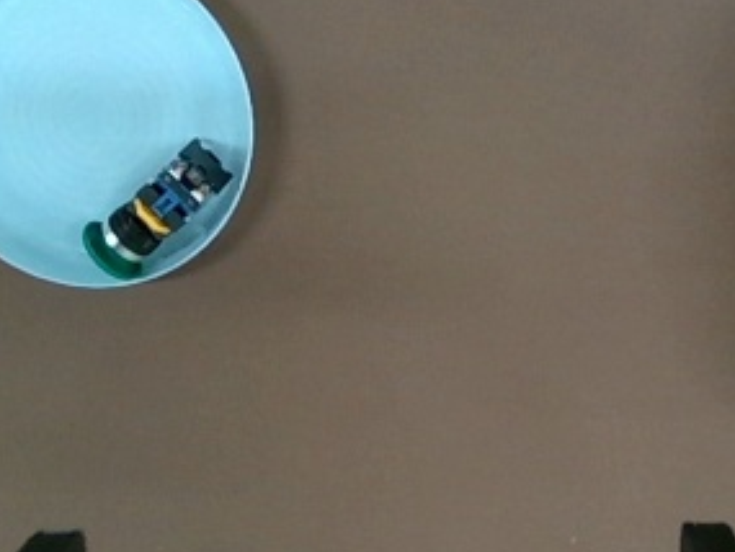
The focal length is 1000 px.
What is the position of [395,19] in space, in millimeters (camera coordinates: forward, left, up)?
(513, -15, 134)

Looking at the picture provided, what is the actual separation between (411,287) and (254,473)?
15.2 centimetres

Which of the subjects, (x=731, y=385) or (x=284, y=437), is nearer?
(x=731, y=385)

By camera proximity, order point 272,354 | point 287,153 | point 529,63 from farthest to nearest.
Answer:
1. point 272,354
2. point 287,153
3. point 529,63

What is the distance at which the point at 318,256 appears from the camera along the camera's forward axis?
0.564 metres

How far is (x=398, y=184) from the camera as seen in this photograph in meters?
0.544

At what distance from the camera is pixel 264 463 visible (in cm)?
61.3

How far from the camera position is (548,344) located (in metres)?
0.563

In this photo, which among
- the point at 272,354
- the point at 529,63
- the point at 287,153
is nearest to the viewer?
the point at 529,63

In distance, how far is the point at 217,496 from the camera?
0.625 m

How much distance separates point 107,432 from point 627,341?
0.311 m

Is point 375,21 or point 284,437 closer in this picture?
point 375,21

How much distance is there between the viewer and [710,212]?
52.4 cm

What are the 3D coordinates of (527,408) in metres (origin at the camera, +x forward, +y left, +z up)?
(0.578, -0.092, -0.075)

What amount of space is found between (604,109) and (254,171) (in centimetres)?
19.3

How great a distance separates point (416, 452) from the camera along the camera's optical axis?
0.597 m

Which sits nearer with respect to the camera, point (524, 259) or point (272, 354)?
point (524, 259)

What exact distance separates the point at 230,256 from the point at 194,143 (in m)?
0.071

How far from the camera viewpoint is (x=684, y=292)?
0.542 m

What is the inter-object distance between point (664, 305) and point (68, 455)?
1.191ft

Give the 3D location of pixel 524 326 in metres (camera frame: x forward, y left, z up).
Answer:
(0.561, -0.089, -0.027)

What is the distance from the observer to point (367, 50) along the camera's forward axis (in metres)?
0.521

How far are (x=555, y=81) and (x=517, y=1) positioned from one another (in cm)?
4.7
